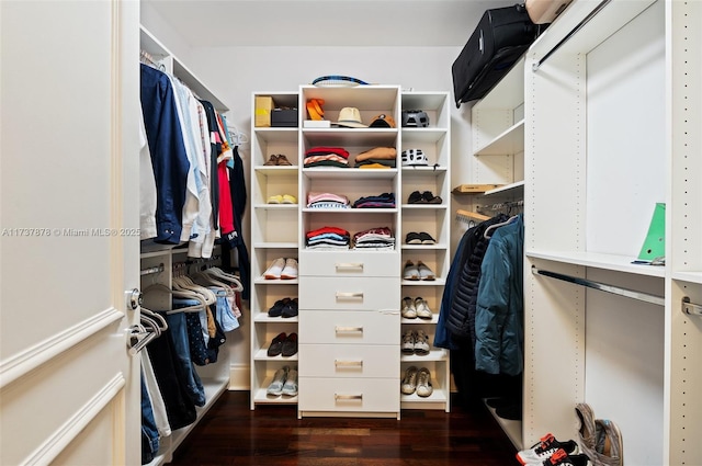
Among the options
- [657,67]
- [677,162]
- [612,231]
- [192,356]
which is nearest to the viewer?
[677,162]

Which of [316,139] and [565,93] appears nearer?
[565,93]

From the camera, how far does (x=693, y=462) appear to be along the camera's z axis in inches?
31.4

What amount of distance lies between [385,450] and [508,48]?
2.06 metres

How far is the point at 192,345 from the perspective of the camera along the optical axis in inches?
62.7

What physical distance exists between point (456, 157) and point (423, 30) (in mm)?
845

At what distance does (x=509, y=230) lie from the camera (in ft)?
4.98

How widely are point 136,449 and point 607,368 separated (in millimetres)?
1694

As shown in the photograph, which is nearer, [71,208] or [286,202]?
[71,208]

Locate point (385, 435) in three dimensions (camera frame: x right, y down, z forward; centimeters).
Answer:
(19, 112, 176)

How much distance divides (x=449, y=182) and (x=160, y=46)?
1.64m

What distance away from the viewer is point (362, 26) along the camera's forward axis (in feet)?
6.65

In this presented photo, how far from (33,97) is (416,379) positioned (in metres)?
2.19

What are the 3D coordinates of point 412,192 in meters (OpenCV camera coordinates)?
(0.42, -0.28, 2.19)

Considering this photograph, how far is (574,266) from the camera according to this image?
1405mm

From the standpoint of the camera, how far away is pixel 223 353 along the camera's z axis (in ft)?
7.32

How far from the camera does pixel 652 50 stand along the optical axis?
1104 mm

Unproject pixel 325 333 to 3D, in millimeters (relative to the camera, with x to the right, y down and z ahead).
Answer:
(-153, 598, 1896)

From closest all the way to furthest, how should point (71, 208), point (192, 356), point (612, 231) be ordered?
point (71, 208) → point (612, 231) → point (192, 356)

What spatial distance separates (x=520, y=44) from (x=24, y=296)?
1.88m

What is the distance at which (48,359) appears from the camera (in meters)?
0.52

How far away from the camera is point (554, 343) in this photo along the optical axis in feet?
4.74

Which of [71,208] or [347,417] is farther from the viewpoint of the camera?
[347,417]
